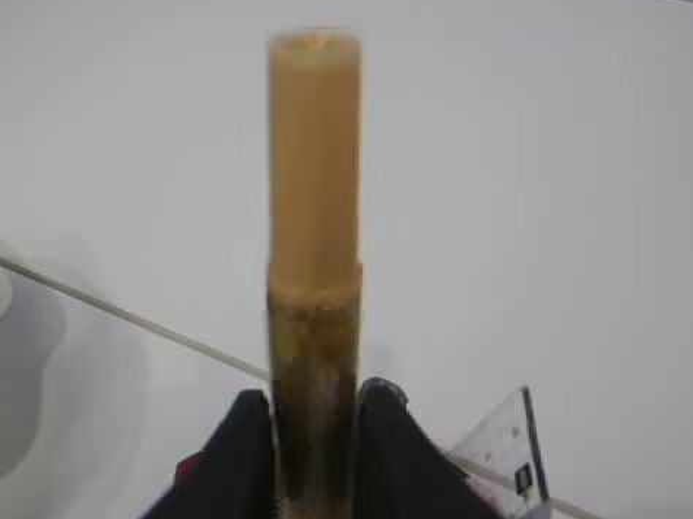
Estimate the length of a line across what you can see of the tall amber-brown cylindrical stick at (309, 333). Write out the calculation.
Real size: about 1.4 cm
Endpoints: (268, 333), (358, 333)
Size in the image = 358 - 268 = 90 px
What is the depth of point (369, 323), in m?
0.36
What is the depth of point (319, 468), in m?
0.11
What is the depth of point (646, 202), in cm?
44.0
